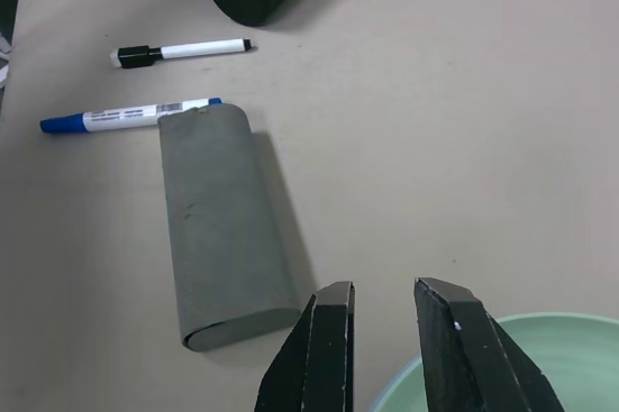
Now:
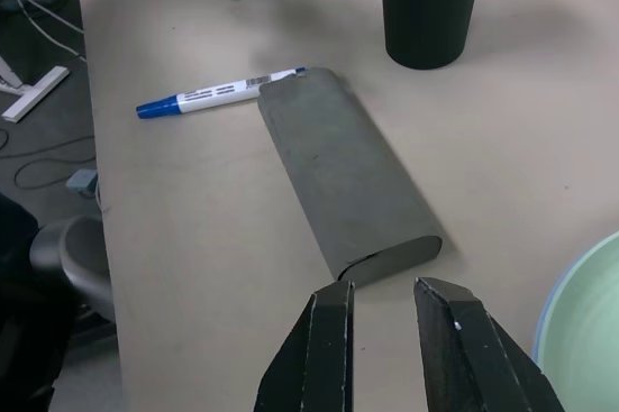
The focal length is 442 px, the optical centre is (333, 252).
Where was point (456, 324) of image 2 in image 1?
on the gripper
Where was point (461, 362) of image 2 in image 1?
on the gripper
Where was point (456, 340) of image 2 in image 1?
on the gripper
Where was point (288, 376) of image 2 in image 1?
on the gripper
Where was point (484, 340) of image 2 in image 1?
on the gripper
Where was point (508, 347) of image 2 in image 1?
on the gripper
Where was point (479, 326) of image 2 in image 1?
on the gripper
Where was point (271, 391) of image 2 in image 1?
on the gripper
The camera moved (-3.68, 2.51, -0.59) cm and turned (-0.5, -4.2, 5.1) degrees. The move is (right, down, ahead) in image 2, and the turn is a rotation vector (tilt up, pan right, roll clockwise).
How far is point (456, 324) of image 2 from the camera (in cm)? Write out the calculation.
Same point in image 1: it moves with the camera, so can't triangulate
Depth ≈ 6.2 cm
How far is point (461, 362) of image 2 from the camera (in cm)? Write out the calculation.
Same point in image 1: it moves with the camera, so can't triangulate
Depth ≈ 5.8 cm
